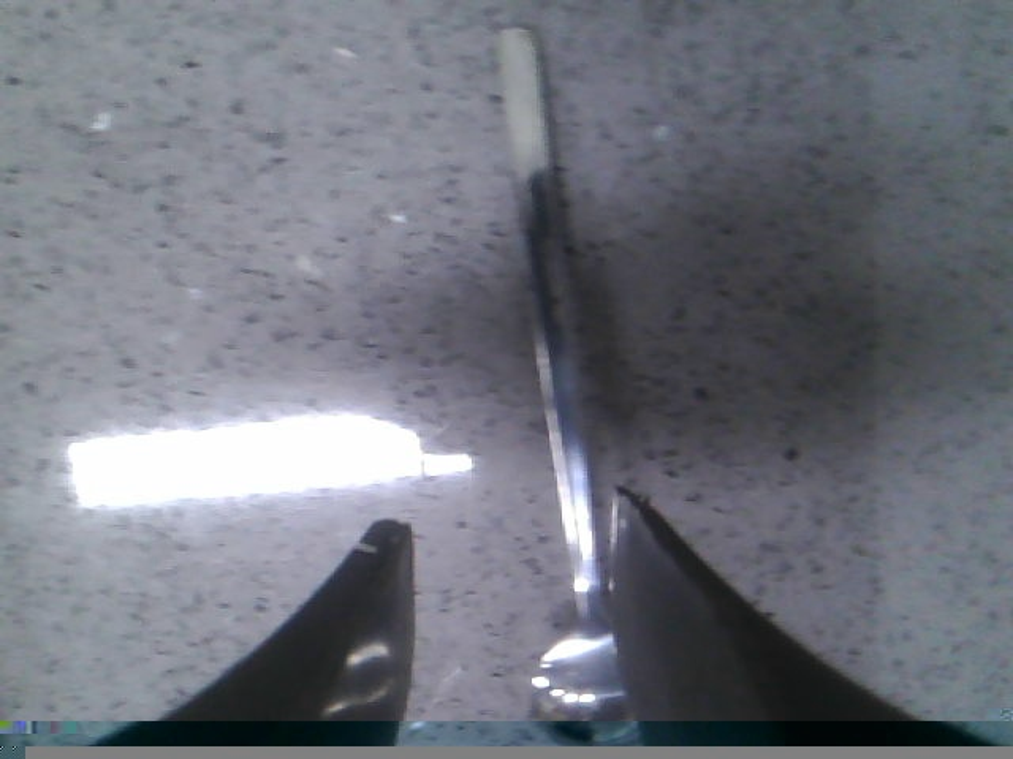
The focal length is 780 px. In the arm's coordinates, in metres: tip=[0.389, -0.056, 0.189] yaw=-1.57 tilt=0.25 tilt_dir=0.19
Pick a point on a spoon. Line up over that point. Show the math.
Spoon: pixel (578, 687)
Going straight down, the gripper lands at: (533, 457)
Gap right in the picture ≈ 0.011 m
Gap up in the picture ≈ -0.061 m
Picture right, in the arm's axes = (cos(yaw), sin(yaw)) = (cos(-1.57), sin(-1.57)) = (0.001, -1.000)
Picture up, in the arm's axes = (-sin(yaw), cos(yaw)) = (1.000, 0.001)
Move = gap right × picture right + gap up × picture up = 0.011 × (0.001, -1.000) + (-0.061) × (1.000, 0.001) = (-0.061, -0.011) m
New position = tip + move = (0.389, -0.056) + (-0.061, -0.011) = (0.328, -0.067) m
Distance to move = √((-0.061)² + (-0.011)²) = 0.062 m
Lined up to begin with (within 0.02 m)? 0.062 ≥ 0.02, so no
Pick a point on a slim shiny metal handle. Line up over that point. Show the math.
Slim shiny metal handle: pixel (526, 98)
Going straight down, the gripper lands at: (533, 457)
Gap right in the picture ≈ 0.001 m
Gap up in the picture ≈ 0.085 m
Picture right, in the arm's axes = (cos(yaw), sin(yaw)) = (cos(-1.57), sin(-1.57)) = (0.001, -1.000)
Picture up, in the arm's axes = (-sin(yaw), cos(yaw)) = (1.000, 0.001)
Move = gap right × picture right + gap up × picture up = 0.001 × (0.001, -1.000) + 0.085 × (1.000, 0.001) = (0.085, -0.001) m
New position = tip + move = (0.389, -0.056) + (0.085, -0.001) = (0.474, -0.057) m
Distance to move = √(0.085² + (-0.001)²) = 0.085 m
Lined up to begin with (within 0.02 m)? 0.085 ≥ 0.02, so no
